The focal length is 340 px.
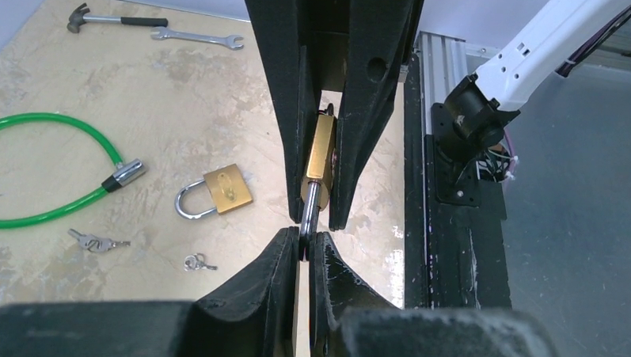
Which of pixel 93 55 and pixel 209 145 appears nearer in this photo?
pixel 209 145

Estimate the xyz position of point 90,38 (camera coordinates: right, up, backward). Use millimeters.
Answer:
(-408, 254, -624)

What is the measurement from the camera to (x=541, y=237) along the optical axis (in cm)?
51.0

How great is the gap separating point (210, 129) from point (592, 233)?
0.629 meters

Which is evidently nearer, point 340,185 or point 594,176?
point 340,185

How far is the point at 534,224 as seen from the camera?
52.1 cm

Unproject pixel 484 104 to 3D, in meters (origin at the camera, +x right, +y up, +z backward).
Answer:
(0.223, 0.098, -0.444)

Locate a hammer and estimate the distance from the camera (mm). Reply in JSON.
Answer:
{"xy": [115, 20], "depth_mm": 643}

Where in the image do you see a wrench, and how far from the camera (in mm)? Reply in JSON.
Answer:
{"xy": [197, 39], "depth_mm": 645}

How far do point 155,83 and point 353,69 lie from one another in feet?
1.812

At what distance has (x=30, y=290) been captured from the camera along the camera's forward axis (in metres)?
0.416

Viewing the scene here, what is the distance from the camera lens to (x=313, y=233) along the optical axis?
5.21 inches

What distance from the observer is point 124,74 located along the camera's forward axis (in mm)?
592

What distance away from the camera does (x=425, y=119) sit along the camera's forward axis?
1.995ft

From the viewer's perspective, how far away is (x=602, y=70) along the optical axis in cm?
71.7

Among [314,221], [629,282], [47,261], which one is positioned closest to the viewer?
[314,221]

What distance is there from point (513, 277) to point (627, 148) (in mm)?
384

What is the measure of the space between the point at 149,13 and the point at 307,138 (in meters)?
0.680

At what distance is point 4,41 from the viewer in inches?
23.54
